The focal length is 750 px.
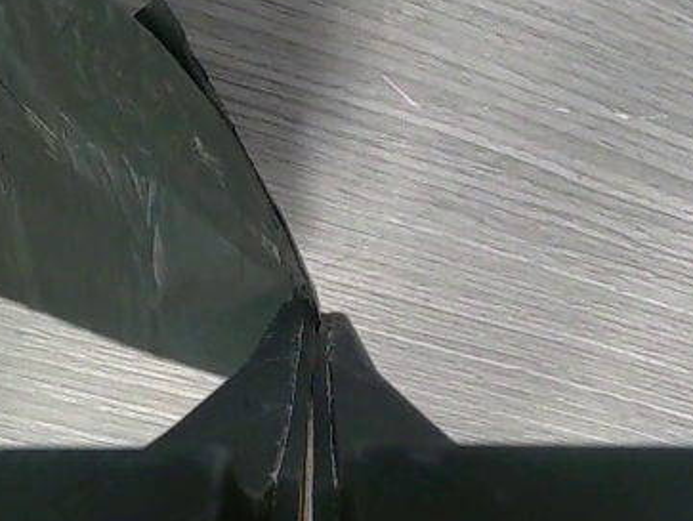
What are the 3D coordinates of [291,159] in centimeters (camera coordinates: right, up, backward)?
(-1.5, 2.7, -19.8)

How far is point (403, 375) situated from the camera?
9.30 inches

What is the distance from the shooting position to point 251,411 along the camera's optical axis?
0.298 feet

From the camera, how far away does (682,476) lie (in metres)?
0.034

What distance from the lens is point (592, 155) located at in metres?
0.205

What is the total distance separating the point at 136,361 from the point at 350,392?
0.472ft

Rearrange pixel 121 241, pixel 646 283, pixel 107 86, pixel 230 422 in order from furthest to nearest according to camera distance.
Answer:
pixel 646 283
pixel 121 241
pixel 107 86
pixel 230 422

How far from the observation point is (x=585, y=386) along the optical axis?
245 millimetres

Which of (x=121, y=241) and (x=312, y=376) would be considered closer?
(x=312, y=376)

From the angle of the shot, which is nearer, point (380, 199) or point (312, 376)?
point (312, 376)

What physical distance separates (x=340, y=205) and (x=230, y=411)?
121mm

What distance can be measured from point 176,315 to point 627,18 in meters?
0.144

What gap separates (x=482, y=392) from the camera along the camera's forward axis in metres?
0.242

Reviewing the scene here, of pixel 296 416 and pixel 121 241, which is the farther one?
pixel 121 241

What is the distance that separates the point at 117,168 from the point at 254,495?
159 millimetres

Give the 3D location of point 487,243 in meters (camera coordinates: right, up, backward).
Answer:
(0.040, 0.005, -0.216)

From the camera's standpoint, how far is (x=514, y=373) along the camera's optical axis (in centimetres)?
24.0

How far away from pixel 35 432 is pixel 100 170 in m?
0.097

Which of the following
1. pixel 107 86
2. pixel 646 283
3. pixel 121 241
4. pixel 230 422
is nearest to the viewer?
pixel 230 422

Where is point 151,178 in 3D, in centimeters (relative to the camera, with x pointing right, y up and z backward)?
(-5.0, 2.1, -18.9)

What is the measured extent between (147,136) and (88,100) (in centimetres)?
1.7

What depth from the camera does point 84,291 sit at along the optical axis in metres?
0.211

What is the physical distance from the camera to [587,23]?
0.187m
